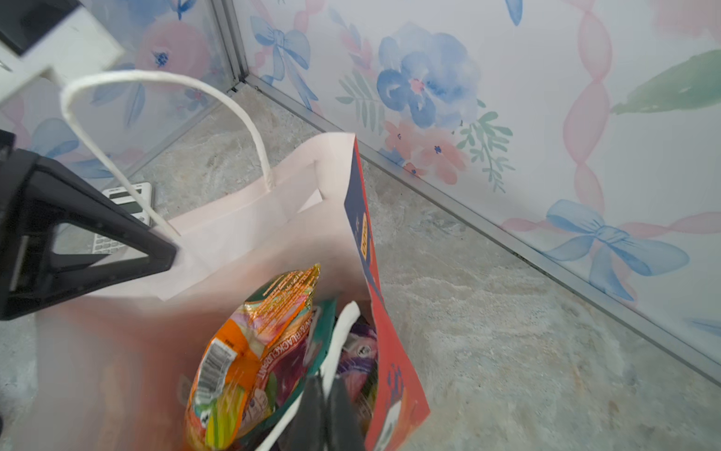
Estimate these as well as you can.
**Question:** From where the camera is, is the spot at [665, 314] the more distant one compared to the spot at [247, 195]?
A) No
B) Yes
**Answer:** B)

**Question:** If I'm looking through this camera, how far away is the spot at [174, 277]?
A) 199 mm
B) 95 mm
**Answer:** A)

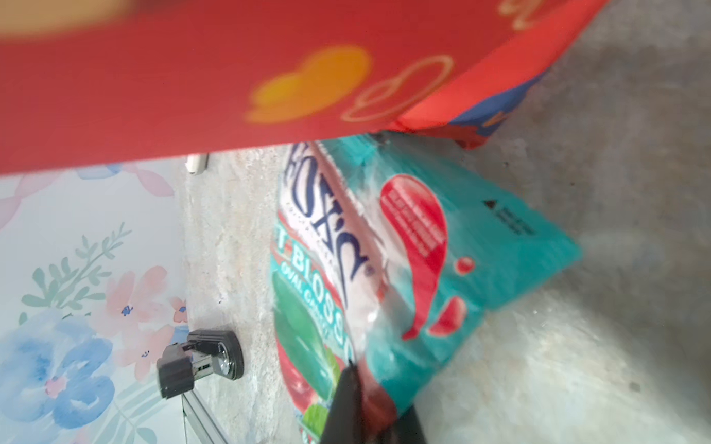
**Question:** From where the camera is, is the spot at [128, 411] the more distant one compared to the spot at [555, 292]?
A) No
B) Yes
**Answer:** B)

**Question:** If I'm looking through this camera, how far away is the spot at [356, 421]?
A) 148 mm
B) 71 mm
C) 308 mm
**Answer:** B)

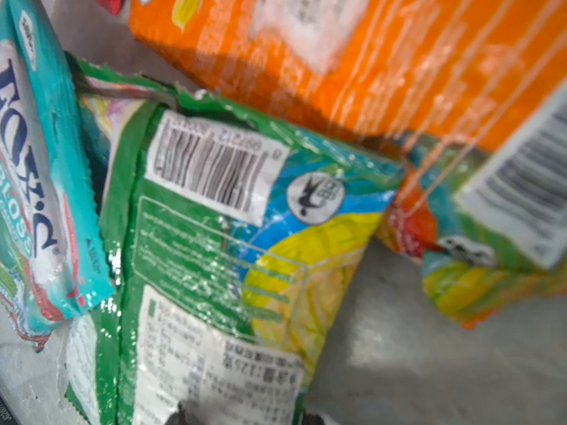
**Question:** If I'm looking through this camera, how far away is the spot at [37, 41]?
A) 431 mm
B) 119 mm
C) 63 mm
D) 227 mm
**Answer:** B)

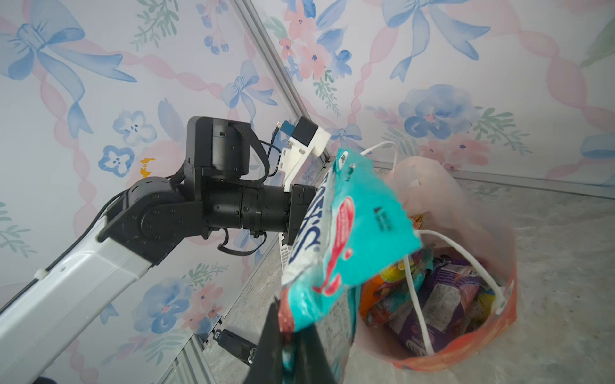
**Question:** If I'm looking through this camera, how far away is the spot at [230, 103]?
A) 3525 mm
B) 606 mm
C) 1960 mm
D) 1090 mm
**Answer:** B)

